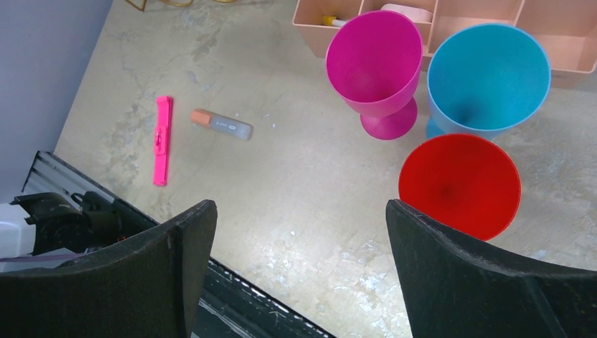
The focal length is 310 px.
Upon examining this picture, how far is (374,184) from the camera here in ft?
1.347

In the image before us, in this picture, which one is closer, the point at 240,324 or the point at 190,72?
the point at 240,324

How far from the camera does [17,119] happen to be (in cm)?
60.7

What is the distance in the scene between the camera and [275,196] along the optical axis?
459 millimetres

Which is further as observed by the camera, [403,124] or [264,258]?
[264,258]

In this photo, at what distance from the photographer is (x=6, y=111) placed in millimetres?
587

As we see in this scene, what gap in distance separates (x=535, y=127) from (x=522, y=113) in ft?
0.485

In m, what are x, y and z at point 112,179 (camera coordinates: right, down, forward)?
(-0.370, 0.010, 0.585)

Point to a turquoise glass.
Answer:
[489,77]

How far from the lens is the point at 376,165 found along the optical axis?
16.22 inches

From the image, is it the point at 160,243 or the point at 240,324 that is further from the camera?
the point at 240,324

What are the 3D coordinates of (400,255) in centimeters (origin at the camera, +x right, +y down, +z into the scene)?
(4.0, 3.4, 12.8)

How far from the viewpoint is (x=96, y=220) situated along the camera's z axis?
1.639 ft

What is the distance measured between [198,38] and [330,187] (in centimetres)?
36.7

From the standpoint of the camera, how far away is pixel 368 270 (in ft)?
1.314

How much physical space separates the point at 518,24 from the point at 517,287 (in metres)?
0.413

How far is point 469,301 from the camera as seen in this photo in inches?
2.98

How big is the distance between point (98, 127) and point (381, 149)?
561mm

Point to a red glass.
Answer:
[459, 184]
